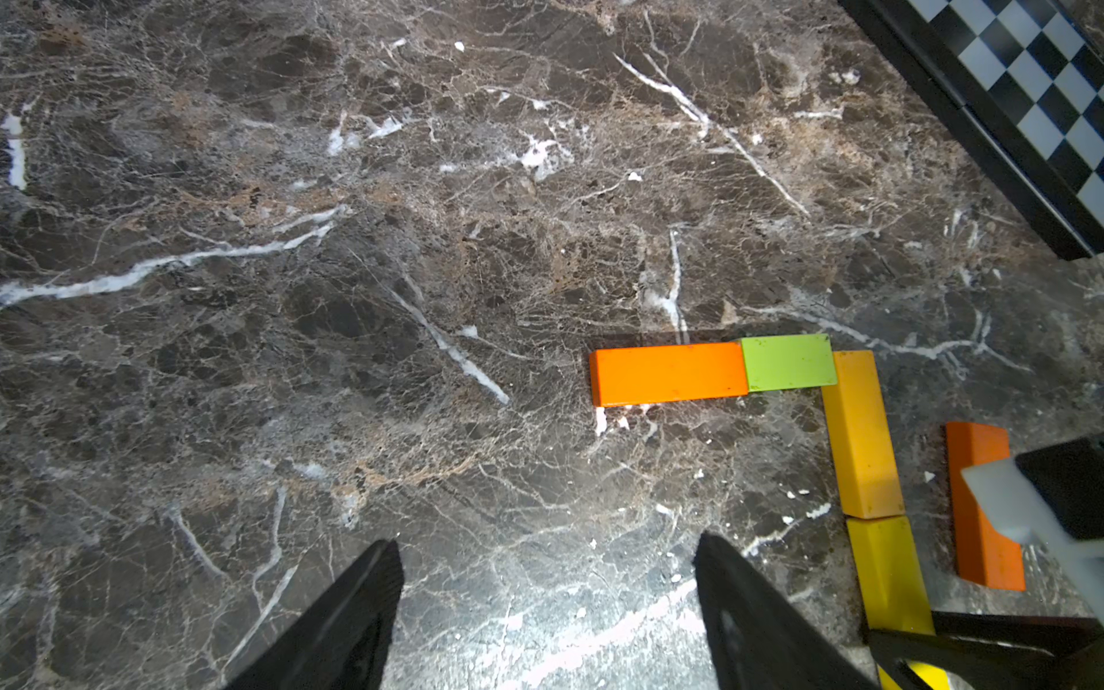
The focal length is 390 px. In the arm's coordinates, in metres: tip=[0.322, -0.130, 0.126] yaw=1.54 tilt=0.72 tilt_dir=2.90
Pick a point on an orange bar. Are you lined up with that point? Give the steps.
Orange bar: pixel (669, 374)
Going straight down, the gripper lands at: (504, 490)
Error right in the picture ~ 0.088 m
Error up in the picture ~ 0.057 m
Picture right, in the arm's axes = (cos(yaw), sin(yaw)) = (cos(1.54), sin(1.54)) = (0.031, 1.000)
Picture up, in the arm's axes = (-sin(yaw), cos(yaw)) = (-1.000, 0.031)
Move = error right * picture right + error up * picture up = 0.088 * (0.031, 1.000) + 0.057 * (-1.000, 0.031) = (-0.054, 0.090) m
Goal = tip + move = (0.322, -0.130) + (-0.054, 0.090) = (0.268, -0.040) m
Length of the move = sqrt((-0.054)**2 + 0.090**2) = 0.105 m
Lined up (within 0.02 m)? 0.105 >= 0.02, so no
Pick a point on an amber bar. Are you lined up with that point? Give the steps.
Amber bar: pixel (863, 433)
Going straight down, the gripper lands at: (504, 490)
Error right in the picture ~ 0.210 m
Error up in the picture ~ 0.026 m
Picture right, in the arm's axes = (cos(yaw), sin(yaw)) = (cos(1.54), sin(1.54)) = (0.031, 1.000)
Picture up, in the arm's axes = (-sin(yaw), cos(yaw)) = (-1.000, 0.031)
Move = error right * picture right + error up * picture up = 0.210 * (0.031, 1.000) + 0.026 * (-1.000, 0.031) = (-0.019, 0.211) m
Goal = tip + move = (0.322, -0.130) + (-0.019, 0.211) = (0.303, 0.081) m
Length of the move = sqrt((-0.019)**2 + 0.211**2) = 0.212 m
Lined up (within 0.02 m)? 0.212 >= 0.02, so no
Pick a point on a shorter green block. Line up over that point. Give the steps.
Shorter green block: pixel (788, 362)
Going straight down, the gripper lands at: (504, 490)
Error right in the picture ~ 0.164 m
Error up in the picture ~ 0.065 m
Picture right, in the arm's axes = (cos(yaw), sin(yaw)) = (cos(1.54), sin(1.54)) = (0.031, 1.000)
Picture up, in the arm's axes = (-sin(yaw), cos(yaw)) = (-1.000, 0.031)
Move = error right * picture right + error up * picture up = 0.164 * (0.031, 1.000) + 0.065 * (-1.000, 0.031) = (-0.060, 0.166) m
Goal = tip + move = (0.322, -0.130) + (-0.060, 0.166) = (0.262, 0.036) m
Length of the move = sqrt((-0.060)**2 + 0.166**2) = 0.177 m
Lined up already (within 0.02 m)? 0.177 >= 0.02, so no
